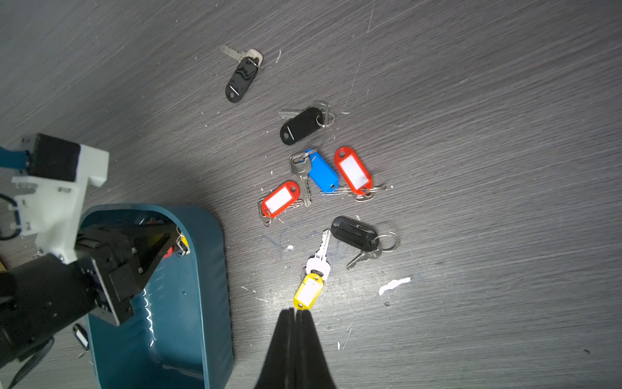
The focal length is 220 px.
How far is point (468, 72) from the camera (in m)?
0.184
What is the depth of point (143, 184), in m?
0.303
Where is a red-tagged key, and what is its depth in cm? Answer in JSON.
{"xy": [286, 195], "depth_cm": 24.0}
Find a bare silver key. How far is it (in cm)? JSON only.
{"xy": [366, 255], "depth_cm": 22.3}
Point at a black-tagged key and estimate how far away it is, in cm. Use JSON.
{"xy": [348, 230], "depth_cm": 22.4}
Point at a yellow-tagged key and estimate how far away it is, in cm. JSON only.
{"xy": [312, 285], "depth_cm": 24.0}
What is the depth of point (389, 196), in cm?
21.3
